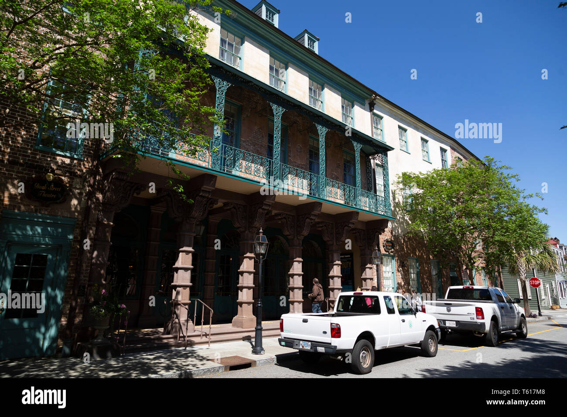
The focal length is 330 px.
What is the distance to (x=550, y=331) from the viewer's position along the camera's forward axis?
1580 cm

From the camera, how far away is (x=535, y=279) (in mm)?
20500

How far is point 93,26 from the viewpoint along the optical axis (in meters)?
6.55

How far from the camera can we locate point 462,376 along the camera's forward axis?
6.95 metres

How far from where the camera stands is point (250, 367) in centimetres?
798

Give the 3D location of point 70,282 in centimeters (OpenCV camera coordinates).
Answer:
(-567, 198, 866)

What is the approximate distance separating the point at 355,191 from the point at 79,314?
12.0 m

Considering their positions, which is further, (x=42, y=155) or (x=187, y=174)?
(x=187, y=174)

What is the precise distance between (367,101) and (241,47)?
29.0ft

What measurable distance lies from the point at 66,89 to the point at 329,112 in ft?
39.0

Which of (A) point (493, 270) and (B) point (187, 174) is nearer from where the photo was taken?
(B) point (187, 174)

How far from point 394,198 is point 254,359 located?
14.3 metres

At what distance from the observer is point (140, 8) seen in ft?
24.4

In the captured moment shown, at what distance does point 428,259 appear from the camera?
21.1 metres

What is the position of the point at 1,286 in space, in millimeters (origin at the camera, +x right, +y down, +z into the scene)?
(-6768, 1879, 7805)

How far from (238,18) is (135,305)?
1202 centimetres

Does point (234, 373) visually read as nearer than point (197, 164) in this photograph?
Yes

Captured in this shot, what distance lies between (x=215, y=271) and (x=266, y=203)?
4104mm

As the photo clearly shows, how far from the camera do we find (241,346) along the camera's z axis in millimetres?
10078

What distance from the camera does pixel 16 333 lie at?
7.82m

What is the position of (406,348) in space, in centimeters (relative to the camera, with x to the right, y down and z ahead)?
(405, 463, 1073)

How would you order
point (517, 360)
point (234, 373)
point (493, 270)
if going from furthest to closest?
point (493, 270) > point (517, 360) > point (234, 373)

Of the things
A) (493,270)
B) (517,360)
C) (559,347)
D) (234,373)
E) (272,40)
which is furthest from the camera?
(493,270)
